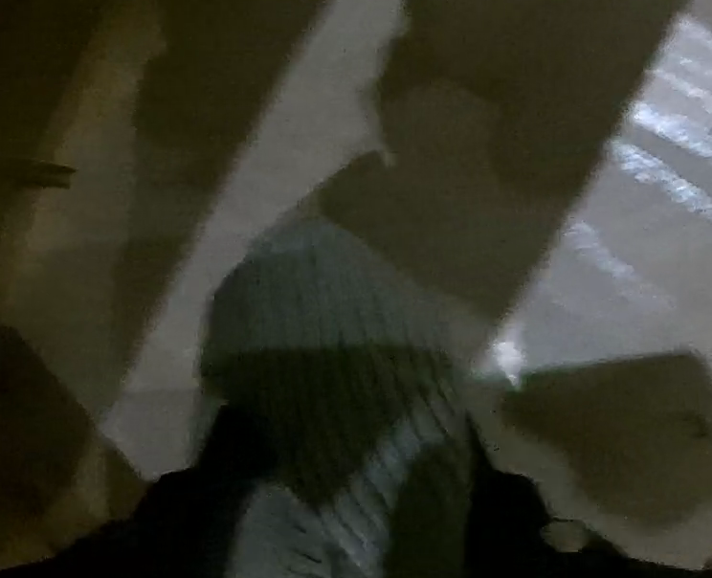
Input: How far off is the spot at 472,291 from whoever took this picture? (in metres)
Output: 0.128 metres
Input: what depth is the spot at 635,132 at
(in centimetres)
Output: 11.4 centimetres
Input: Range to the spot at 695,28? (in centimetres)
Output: 10.7 centimetres
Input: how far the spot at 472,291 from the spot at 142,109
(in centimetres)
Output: 11.3 centimetres
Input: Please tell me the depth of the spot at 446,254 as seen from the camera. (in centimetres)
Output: 13.0 centimetres
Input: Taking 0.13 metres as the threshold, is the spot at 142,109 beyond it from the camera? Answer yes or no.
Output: yes
